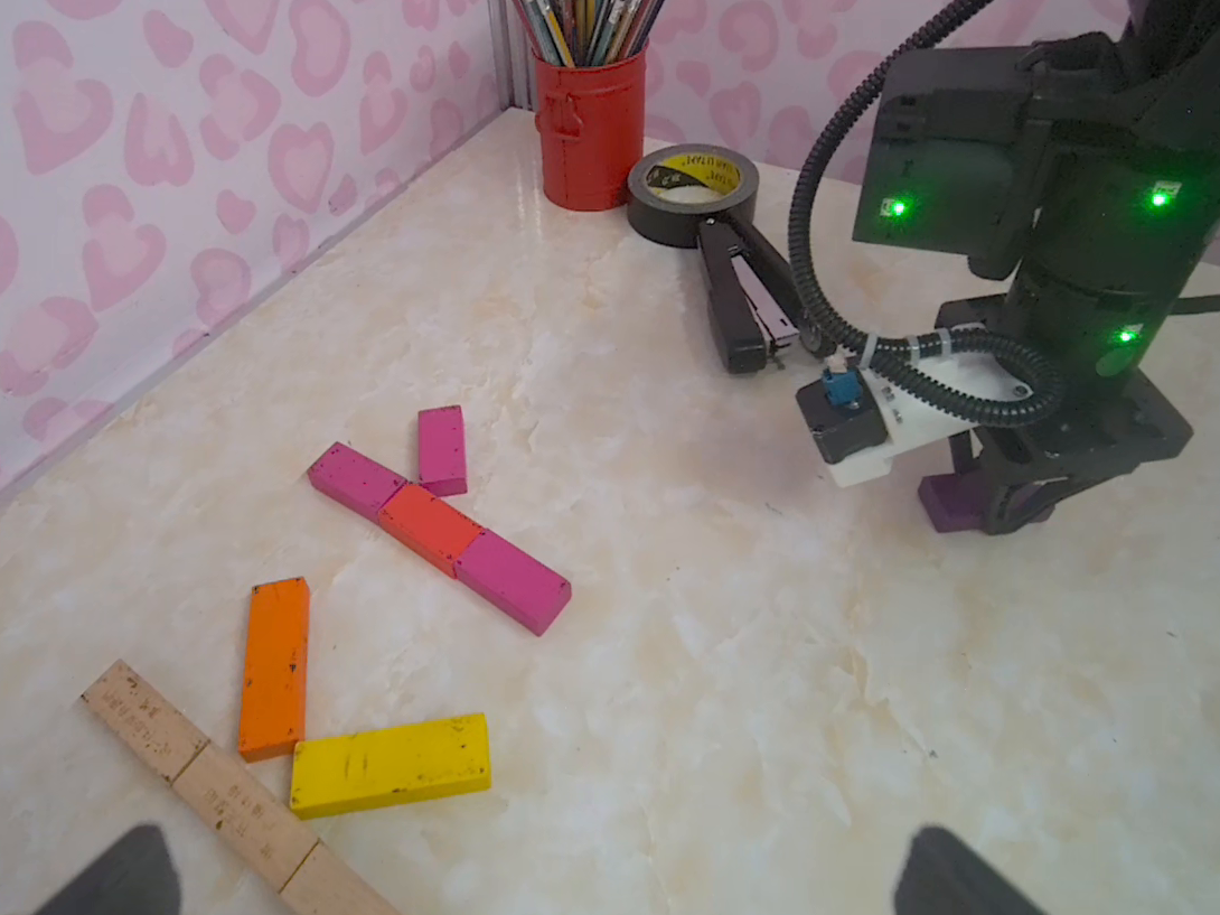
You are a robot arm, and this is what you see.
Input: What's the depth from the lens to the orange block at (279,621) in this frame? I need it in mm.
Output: 402 millimeters
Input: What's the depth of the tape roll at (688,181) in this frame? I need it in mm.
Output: 634 millimeters
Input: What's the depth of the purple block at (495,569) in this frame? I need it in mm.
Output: 412 millimeters
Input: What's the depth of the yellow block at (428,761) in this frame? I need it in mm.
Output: 345 millimeters
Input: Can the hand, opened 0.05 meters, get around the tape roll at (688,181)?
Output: nope
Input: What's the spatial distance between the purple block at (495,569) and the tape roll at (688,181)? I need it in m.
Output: 0.380 meters
